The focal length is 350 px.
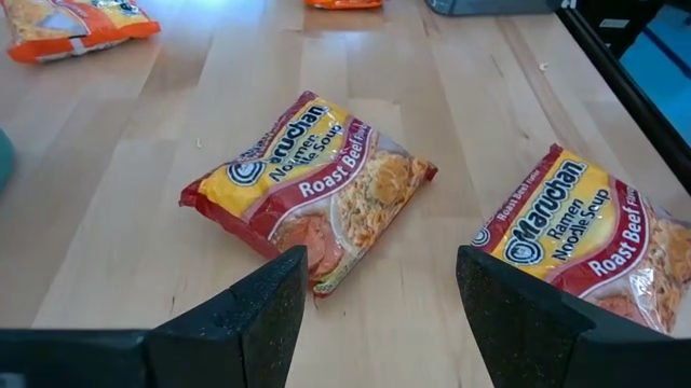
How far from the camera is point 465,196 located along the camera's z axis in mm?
273

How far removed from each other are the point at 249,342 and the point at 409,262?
0.186m

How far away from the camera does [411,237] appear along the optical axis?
24.9cm

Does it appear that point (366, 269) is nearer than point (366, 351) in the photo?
No

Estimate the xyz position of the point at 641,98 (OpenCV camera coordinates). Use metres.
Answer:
(0.305, -0.103, 0.359)

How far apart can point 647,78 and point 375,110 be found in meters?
2.426

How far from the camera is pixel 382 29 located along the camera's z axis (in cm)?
40.6

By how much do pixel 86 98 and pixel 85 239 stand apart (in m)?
0.149

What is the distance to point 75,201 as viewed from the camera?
0.803 feet

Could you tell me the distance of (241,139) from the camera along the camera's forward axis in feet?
0.952

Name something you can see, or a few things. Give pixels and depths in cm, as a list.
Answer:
- red roast beef packet (308, 184): 21.9 cm

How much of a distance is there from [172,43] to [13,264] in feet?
0.818

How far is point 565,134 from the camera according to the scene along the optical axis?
0.325m

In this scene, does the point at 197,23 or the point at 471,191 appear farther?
the point at 197,23

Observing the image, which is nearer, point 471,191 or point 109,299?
point 109,299

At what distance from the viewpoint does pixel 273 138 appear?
251 mm

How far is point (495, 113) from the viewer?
0.334 metres

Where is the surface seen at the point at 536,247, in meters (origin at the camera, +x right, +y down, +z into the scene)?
(0.118, 0.031, 0.219)
